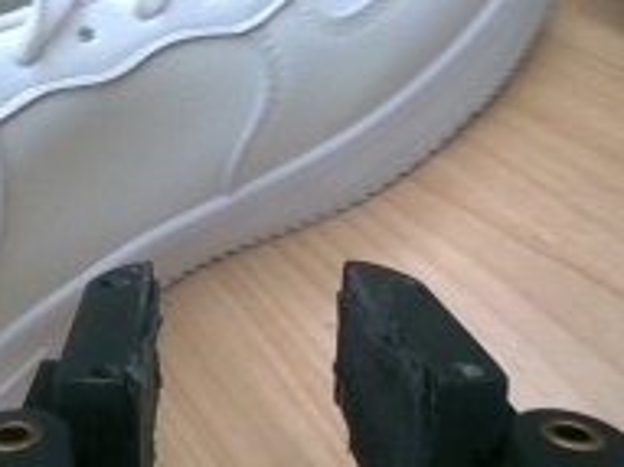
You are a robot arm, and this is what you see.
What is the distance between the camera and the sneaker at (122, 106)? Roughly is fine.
roughly 166 millimetres

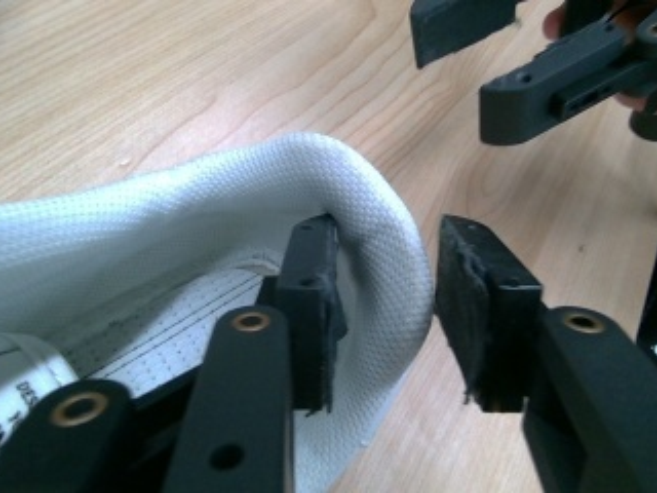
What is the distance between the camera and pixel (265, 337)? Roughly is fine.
roughly 68 millimetres

